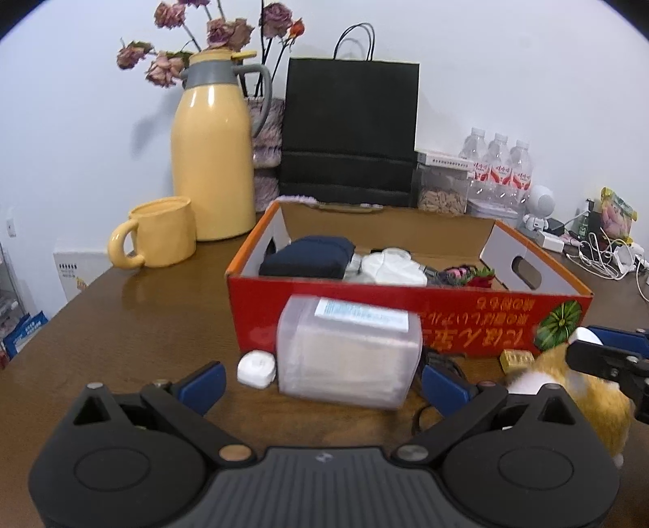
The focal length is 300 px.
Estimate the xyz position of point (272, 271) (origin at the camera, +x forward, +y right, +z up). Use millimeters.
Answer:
(244, -43, 18)

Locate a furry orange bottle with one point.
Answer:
[596, 398]

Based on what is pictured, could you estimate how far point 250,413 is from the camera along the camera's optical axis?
184mm

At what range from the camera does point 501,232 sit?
373 millimetres

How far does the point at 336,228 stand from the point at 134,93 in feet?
2.285

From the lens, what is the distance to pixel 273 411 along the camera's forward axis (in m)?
0.187

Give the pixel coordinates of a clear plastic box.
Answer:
(348, 353)

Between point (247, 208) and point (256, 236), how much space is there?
22.8 centimetres

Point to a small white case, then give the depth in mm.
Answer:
[256, 368], 207 mm

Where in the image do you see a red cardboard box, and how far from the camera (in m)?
[446,308], 0.203 m

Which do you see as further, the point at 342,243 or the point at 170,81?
the point at 170,81

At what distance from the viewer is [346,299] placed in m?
0.197

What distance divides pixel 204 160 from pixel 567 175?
2.786 feet

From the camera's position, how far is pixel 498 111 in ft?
1.709

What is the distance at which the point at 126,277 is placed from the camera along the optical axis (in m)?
0.338

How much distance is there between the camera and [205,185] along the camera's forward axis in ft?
1.319

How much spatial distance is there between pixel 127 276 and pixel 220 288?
15.0cm

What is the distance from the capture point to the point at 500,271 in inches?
14.41

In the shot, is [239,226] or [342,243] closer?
[342,243]

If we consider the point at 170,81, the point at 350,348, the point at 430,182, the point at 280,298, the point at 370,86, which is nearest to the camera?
the point at 350,348

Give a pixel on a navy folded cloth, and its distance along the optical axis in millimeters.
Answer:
(308, 252), 264 millimeters

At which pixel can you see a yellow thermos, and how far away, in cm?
(211, 163), 39.0 cm

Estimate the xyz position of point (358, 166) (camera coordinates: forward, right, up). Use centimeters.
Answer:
(52.9, 6.3, 23.7)
